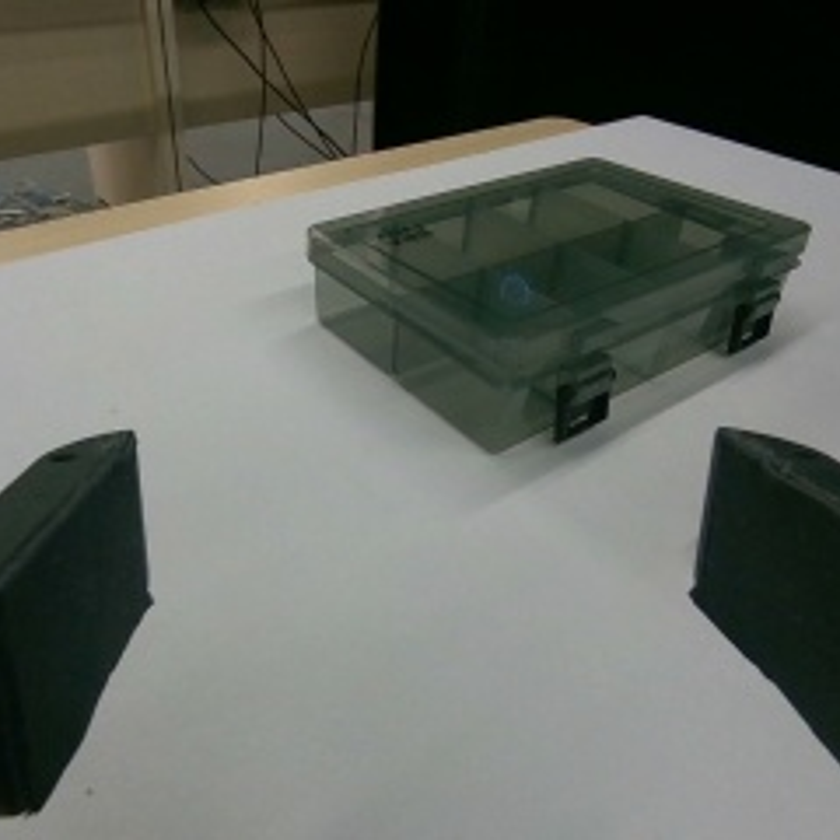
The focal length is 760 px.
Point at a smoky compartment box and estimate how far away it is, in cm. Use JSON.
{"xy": [495, 320], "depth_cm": 27.6}
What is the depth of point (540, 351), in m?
0.272
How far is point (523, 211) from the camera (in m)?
0.418
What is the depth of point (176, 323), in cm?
36.7
